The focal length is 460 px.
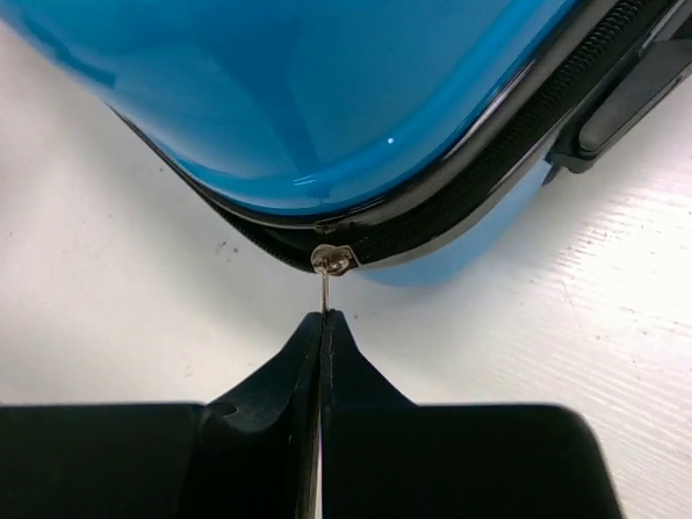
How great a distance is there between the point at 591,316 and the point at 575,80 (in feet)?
0.439

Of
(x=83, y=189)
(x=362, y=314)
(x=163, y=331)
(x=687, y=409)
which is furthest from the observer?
(x=83, y=189)

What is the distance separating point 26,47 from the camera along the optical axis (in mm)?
435

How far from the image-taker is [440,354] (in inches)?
9.65

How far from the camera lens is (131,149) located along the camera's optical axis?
0.357 meters

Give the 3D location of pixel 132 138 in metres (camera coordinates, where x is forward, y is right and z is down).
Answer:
(0.359, -0.168, -0.095)

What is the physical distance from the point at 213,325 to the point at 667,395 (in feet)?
0.821

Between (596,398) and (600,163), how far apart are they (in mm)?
118

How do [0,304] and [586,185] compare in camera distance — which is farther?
[0,304]

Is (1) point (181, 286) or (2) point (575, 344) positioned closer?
(2) point (575, 344)

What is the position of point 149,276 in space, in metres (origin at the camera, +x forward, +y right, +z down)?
(0.324, -0.140, 0.012)

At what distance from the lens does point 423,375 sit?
24.6 centimetres

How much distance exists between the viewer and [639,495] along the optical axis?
0.203m

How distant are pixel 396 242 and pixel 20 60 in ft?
1.564

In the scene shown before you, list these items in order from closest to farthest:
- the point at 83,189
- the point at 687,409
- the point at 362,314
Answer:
1. the point at 687,409
2. the point at 362,314
3. the point at 83,189

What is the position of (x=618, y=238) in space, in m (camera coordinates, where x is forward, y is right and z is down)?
(0.227, 0.135, -0.010)

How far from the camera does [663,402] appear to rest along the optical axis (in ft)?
0.679

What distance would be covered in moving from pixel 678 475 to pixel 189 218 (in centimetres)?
31.0

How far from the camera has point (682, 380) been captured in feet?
0.676

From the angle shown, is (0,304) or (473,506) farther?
(0,304)

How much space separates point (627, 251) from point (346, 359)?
0.187 metres

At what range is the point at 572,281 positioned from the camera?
230mm

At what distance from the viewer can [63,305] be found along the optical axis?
1.141ft
